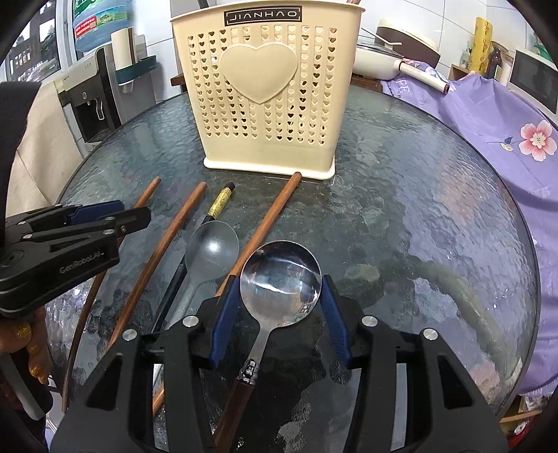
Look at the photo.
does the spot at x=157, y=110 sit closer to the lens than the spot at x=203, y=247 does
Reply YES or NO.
NO.
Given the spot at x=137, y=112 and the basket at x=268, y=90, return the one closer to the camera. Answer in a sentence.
In the depth comparison of the spot at x=137, y=112 and the basket at x=268, y=90, the closer one is the basket at x=268, y=90.
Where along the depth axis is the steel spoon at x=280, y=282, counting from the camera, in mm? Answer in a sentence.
In camera coordinates, the steel spoon at x=280, y=282 has a depth of 120 mm.
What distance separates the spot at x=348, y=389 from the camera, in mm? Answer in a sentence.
The spot at x=348, y=389 appears at a camera distance of 90 mm.
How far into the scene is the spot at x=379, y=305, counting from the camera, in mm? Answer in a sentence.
The distance from the camera to the spot at x=379, y=305 is 123 mm.
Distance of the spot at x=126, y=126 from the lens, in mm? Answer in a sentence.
The distance between the lens and the spot at x=126, y=126 is 330 mm.
